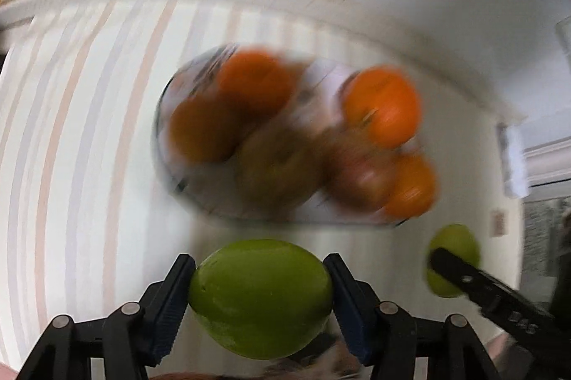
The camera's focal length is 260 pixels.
dist the green fruit at x=261, y=296 to the fruit plate at x=208, y=185: 13.4cm
range to the fruit plate: 20.6cm
object width the brownish fruit at x=203, y=127: 5.4cm
nearer of the green fruit at x=261, y=296 and the brownish fruit at x=203, y=127: The green fruit
